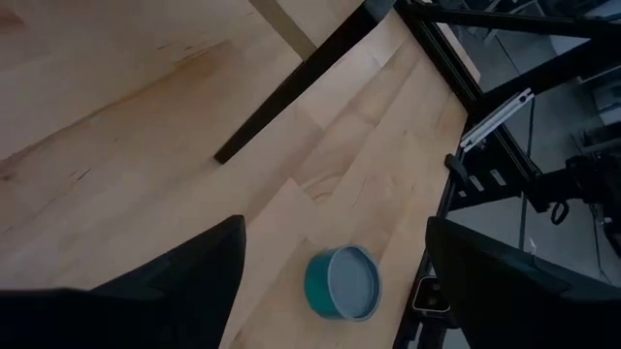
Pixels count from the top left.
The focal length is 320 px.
### If I'm looking through this camera, how far away is the point at (197,231)?
Approximately 23.8 cm

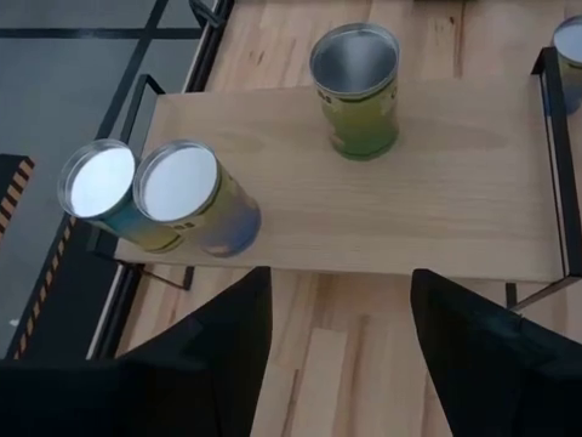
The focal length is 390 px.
### If I'm looking through this camera, how far away is the point at (334,401)?
Approximately 43.4 cm

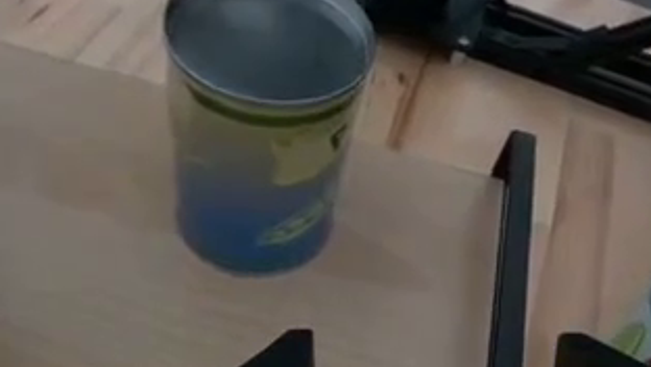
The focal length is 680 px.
### If I'm looking through this camera, how far away is the point at (449,46)?
Approximately 61.7 cm

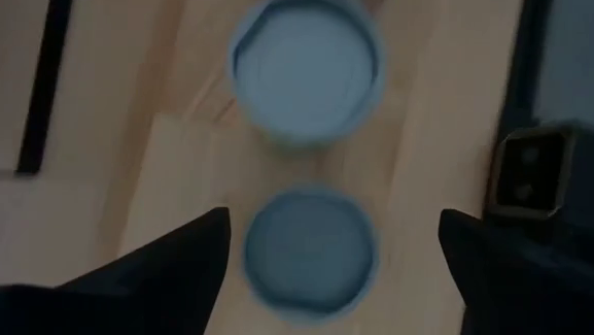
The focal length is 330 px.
### If I'm looking through this camera, how far away is the point at (236,270)?
Approximately 18.6 cm

